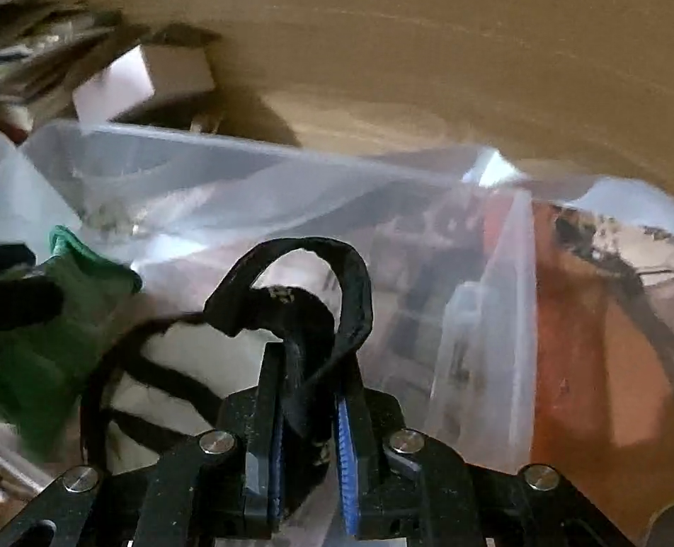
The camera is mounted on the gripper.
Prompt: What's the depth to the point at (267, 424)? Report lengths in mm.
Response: 84

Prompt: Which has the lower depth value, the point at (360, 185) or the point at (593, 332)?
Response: point at (360, 185)

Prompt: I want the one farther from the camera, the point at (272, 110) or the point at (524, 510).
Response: point at (272, 110)

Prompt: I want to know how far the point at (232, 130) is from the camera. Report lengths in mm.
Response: 311

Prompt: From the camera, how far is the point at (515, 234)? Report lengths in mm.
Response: 153

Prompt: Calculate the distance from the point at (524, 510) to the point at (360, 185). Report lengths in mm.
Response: 146

